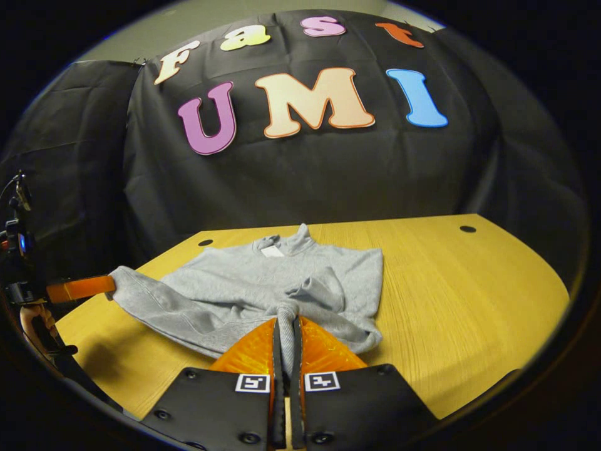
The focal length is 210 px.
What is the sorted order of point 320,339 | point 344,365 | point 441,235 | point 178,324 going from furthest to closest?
point 441,235, point 178,324, point 320,339, point 344,365

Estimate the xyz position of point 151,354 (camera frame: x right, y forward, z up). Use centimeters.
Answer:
(-22.1, 17.2, -22.2)

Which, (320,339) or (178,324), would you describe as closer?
(320,339)

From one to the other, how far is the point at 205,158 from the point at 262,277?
0.596m

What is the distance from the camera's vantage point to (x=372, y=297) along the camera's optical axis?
0.274 metres

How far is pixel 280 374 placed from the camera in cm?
6.7

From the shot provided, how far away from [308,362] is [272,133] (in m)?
0.689

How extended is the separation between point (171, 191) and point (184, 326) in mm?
804

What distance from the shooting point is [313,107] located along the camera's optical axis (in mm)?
557

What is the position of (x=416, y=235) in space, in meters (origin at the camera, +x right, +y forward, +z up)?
(0.322, 0.487, -0.028)

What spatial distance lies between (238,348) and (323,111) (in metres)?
0.703

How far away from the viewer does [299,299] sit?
0.278 m

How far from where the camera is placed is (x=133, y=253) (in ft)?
2.574

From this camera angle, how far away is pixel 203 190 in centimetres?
74.1

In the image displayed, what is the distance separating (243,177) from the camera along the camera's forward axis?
27.30 inches

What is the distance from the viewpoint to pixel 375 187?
633 millimetres

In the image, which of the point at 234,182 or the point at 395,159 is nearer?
the point at 395,159
